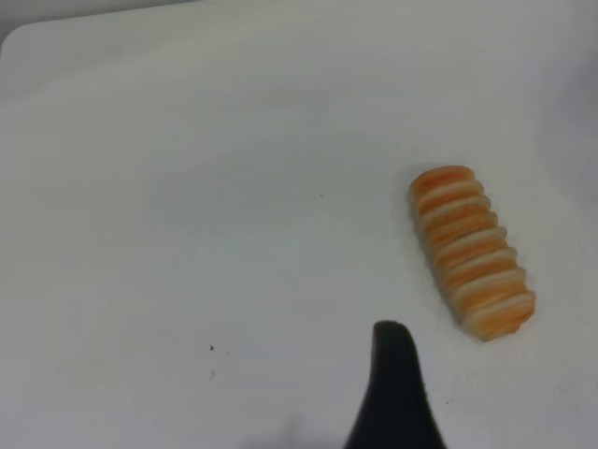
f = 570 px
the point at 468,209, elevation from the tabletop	41 mm
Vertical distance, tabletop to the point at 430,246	23 mm
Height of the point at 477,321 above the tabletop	32 mm
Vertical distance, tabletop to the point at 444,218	39 mm
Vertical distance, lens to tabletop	475 mm
